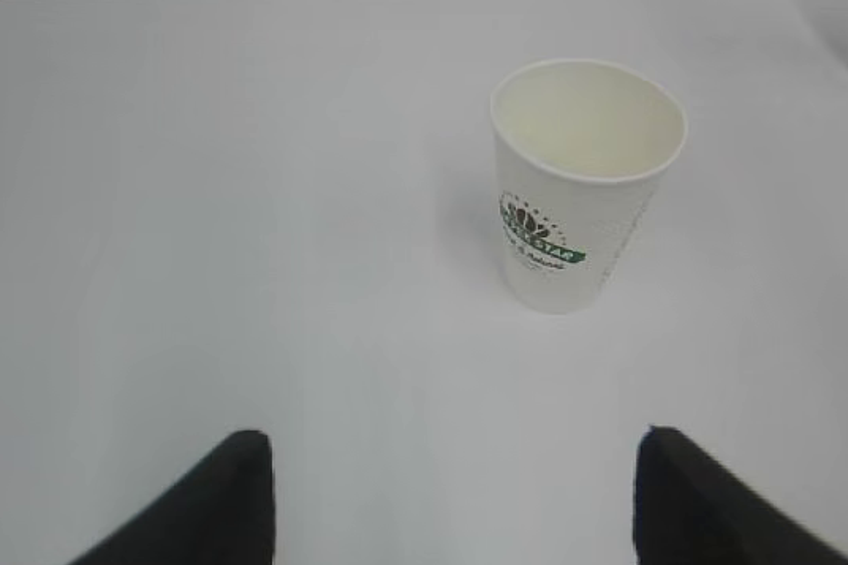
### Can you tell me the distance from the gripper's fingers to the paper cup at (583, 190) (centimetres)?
About 23.9 cm

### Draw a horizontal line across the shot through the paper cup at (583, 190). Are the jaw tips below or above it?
Below

